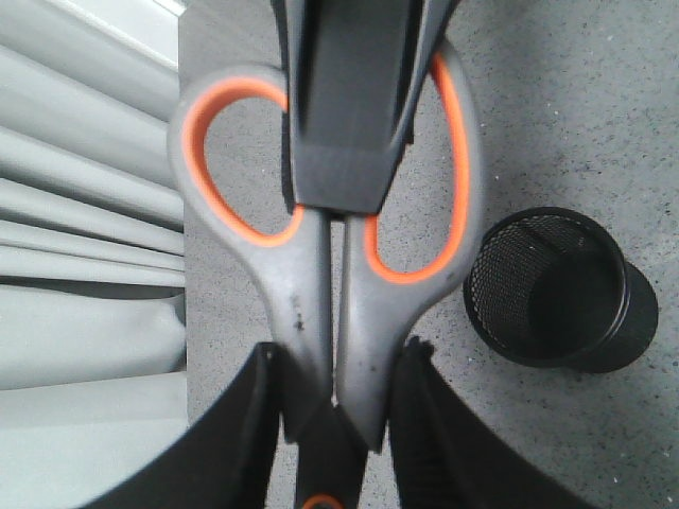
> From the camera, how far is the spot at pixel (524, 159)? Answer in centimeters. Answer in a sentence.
Relative to the camera, the spot at pixel (524, 159) sits at a depth of 42.5 centimeters.
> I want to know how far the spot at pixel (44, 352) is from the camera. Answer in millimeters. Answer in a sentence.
From the lens, the spot at pixel (44, 352) is about 558 millimeters away.
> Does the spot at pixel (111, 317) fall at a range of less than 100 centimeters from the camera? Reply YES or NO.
YES.
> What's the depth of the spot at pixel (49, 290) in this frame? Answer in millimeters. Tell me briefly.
The depth of the spot at pixel (49, 290) is 590 millimeters.
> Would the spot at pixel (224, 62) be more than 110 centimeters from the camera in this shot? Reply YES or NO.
NO.
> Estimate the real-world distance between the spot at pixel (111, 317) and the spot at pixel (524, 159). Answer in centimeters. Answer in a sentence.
A straight line from the spot at pixel (111, 317) to the spot at pixel (524, 159) would be 49.8 centimeters long.
